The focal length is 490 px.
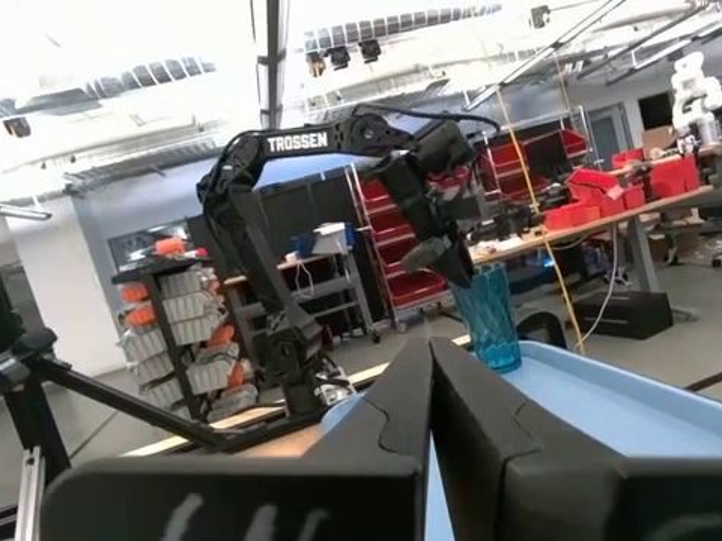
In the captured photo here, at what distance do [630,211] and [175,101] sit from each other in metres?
3.774

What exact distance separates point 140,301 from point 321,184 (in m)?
2.010

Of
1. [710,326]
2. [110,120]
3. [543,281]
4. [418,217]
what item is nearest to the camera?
[418,217]

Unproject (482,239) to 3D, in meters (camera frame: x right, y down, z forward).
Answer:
(0.733, -0.185, 2.919)

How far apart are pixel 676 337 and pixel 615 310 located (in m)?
0.367

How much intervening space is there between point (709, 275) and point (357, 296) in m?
2.696

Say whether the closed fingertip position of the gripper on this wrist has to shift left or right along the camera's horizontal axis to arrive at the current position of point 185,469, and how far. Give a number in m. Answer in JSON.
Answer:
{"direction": "left", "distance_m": 0.027}

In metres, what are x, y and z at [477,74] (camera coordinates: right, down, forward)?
(1.188, -1.995, 4.900)

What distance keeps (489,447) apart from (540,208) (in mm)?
3138

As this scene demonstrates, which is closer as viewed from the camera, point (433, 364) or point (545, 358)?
point (433, 364)

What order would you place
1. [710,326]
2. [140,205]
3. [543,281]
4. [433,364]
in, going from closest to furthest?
[433,364], [710,326], [543,281], [140,205]

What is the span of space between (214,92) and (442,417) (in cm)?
471.0

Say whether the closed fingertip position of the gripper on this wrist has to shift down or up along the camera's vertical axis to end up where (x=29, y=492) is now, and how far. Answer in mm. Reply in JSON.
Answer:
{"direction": "down", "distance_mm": 267}

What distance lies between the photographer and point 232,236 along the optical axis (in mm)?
740

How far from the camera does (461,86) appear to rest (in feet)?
16.077

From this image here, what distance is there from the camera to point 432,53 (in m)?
4.657

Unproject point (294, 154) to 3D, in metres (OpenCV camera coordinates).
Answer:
(-0.093, -0.163, 0.686)

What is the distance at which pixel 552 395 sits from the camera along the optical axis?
58.7 centimetres

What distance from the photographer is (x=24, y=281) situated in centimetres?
479.0

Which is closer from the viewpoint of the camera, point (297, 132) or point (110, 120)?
point (297, 132)

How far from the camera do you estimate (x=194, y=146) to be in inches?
184.58

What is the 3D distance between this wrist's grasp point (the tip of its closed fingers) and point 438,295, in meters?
4.066

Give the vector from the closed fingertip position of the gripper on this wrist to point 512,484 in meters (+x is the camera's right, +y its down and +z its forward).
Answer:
(0.003, 0.006, -0.053)

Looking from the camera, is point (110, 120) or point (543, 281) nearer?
point (543, 281)

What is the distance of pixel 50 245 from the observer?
4.843 meters

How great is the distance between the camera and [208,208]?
721mm

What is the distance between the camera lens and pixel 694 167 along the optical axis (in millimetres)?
2696
